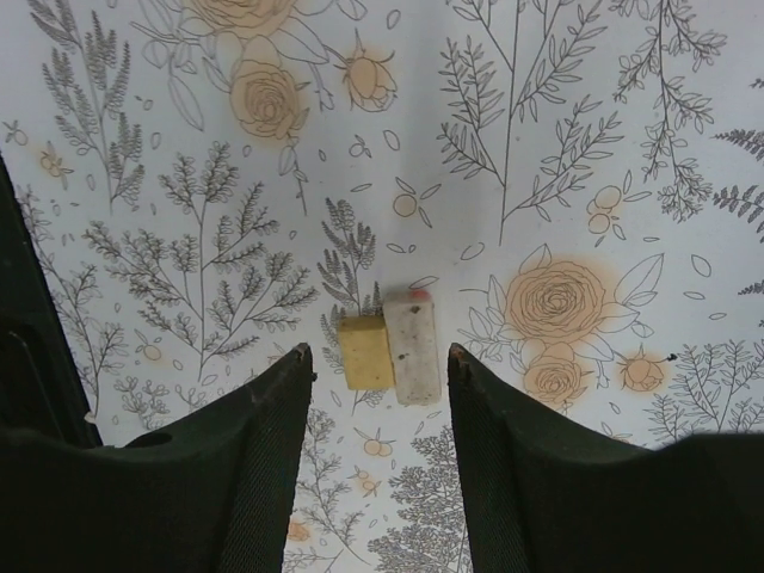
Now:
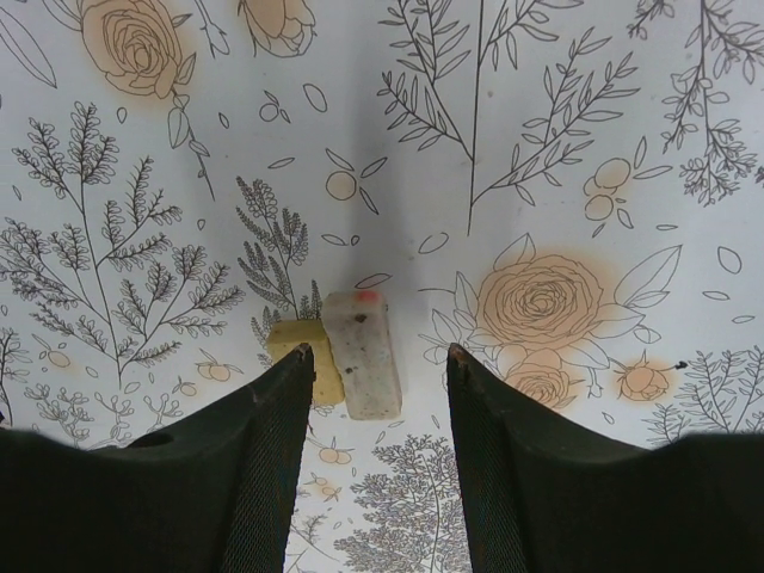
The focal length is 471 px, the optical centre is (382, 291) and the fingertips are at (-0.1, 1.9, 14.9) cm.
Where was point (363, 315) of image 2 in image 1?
[418, 307]
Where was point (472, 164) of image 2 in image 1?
[503, 189]
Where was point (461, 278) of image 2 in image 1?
[493, 280]
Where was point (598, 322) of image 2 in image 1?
[602, 319]
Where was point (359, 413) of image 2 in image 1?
[407, 398]
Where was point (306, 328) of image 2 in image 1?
[367, 322]
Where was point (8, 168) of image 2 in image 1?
[151, 190]
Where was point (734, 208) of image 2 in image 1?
[700, 224]
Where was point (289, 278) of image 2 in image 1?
[357, 280]
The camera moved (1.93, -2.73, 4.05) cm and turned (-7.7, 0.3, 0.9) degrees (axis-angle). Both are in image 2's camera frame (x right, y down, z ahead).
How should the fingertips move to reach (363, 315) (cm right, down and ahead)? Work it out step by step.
In image 1: (418, 307)
Lens distortion: small
Without the rotation = (418, 307) rotated by (7.7, -0.3, -0.9) degrees = (415, 243)
Parallax in y = 243 − 315 = -72 px
Pixels from centre = 243 − 291 = -48 px
Depth = (focal length × move down − pixels from centre × move ahead) ÷ parallax = (471 × (-2.73) − (-48) × 4.05) ÷ (-72) = (-1285.83 − (-194.4)) ÷ (-72) = -1091.43 ÷ (-72) = 15.2 cm
Right of the camera = (x − centre x) × depth ÷ focal length = (363 − 382) × 15.2 ÷ 471 = -0.6 cm
Down from the camera = (y − centre y) × depth ÷ focal length = (315 − 291) × 15.2 ÷ 471 = 0.8 cm
From the fingertips = (right, down, depth) − fingertips = (-0.6, 0.8, 15.2) − (-0.1, 1.9, 14.9) = (-0.5, -1.1, 0.3) cm
Would closing now pinch that exact spot? maybe
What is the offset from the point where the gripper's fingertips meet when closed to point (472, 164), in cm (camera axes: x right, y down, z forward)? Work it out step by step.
In image 1: (503, 189)
Lens distortion: small
Without the rotation = (503, 189) rotated by (7.7, -0.3, -0.9) degrees = (503, 119)
Parallax in y = 119 − 164 = -45 px
Pixels from centre = 119 − 291 = -172 px
Depth = (focal length × move down − pixels from centre × move ahead) ÷ parallax = (471 × (-2.73) − (-172) × 4.05) ÷ (-45) = (-1285.83 − (-696.6)) ÷ (-45) = -589.23 ÷ (-45) = 13.1 cm
Right of the camera = (x − centre x) × depth ÷ focal length = (472 − 382) × 13.1 ÷ 471 = 2.5 cm
Down from the camera = (y − centre y) × depth ÷ focal length = (164 − 291) × 13.1 ÷ 471 = -3.5 cm
From the fingertips = (right, down, depth) − fingertips = (2.5, -3.5, 13.1) − (-0.1, 1.9, 14.9) = (2.6, -5.4, -1.8) cm
Would closing now pinch that exact spot? no
